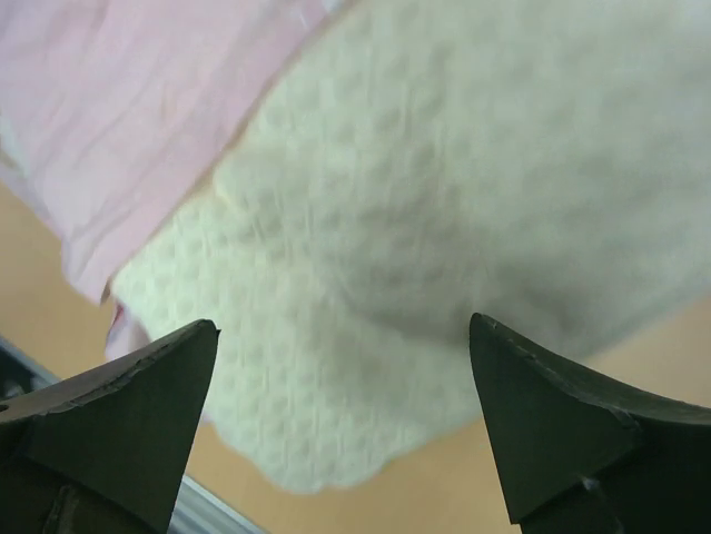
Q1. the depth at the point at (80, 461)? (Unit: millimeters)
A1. 77 mm

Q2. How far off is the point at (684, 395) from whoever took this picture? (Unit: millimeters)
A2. 195 mm

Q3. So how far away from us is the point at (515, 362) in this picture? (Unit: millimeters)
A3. 107 mm

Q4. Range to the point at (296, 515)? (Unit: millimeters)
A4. 372 mm

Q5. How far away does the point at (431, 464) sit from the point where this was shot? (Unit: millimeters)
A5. 288 mm

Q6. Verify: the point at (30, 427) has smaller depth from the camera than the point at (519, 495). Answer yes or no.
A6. yes

